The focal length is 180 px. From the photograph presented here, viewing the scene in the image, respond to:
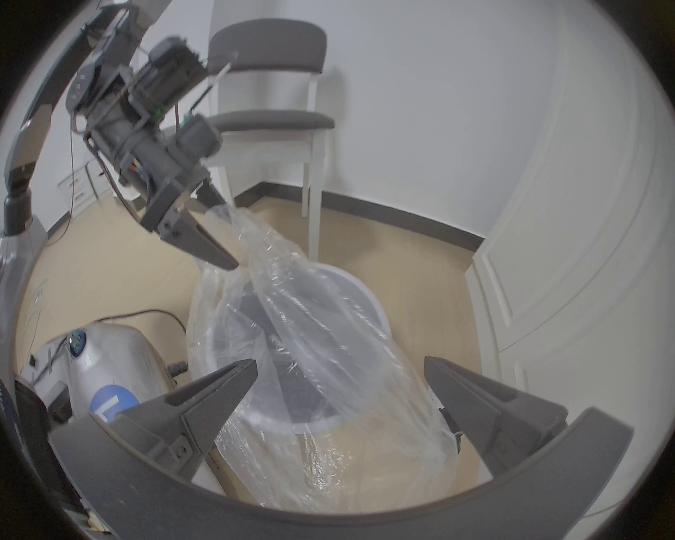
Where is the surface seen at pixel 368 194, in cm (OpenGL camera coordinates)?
(14.4, 35.1, -79.0)

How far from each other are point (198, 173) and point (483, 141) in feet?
2.848

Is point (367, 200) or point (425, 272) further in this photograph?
point (367, 200)

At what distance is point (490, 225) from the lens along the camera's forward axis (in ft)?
2.236

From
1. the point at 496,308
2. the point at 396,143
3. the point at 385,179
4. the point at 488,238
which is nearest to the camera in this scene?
the point at 496,308

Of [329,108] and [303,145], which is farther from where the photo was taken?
[329,108]

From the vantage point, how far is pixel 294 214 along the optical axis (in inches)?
32.66

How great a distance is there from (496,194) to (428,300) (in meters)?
0.572

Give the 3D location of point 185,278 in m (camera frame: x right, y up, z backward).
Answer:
(-0.517, -0.025, -0.505)

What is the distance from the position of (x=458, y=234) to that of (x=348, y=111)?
733mm

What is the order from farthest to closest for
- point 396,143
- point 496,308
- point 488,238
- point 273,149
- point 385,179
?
point 385,179 > point 396,143 > point 488,238 > point 496,308 > point 273,149

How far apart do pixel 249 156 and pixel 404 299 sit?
558 millimetres

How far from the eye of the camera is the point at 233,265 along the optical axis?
0.153 m

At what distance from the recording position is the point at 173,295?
451 millimetres

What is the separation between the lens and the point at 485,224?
0.691 m

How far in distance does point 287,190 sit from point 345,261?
0.529 meters

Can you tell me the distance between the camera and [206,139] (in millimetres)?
113

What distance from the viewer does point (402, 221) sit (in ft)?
2.712

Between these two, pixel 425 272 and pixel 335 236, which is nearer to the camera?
pixel 425 272

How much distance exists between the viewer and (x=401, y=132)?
571 millimetres

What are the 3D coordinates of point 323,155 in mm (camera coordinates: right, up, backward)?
(-29, 229, -325)

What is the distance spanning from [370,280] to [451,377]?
53.8 centimetres

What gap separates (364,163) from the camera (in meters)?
0.698
